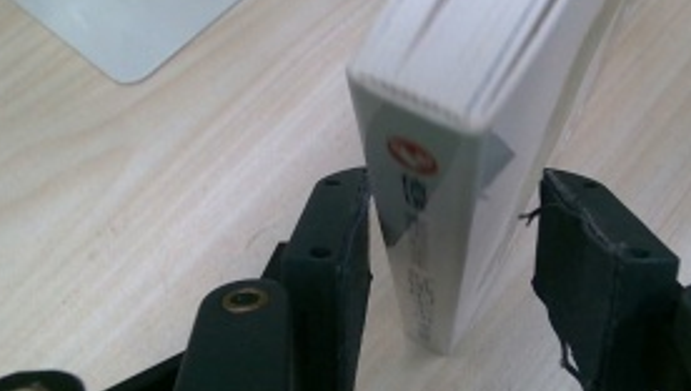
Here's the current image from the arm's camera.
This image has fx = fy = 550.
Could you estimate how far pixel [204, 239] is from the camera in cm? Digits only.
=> 19.0
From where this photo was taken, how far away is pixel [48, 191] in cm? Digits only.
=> 20.2
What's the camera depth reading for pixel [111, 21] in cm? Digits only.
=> 23.1
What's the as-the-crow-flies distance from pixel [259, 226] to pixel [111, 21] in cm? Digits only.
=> 11.2
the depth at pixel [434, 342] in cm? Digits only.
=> 15.9
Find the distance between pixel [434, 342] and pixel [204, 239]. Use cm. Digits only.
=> 8.5
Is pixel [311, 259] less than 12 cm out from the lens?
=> yes
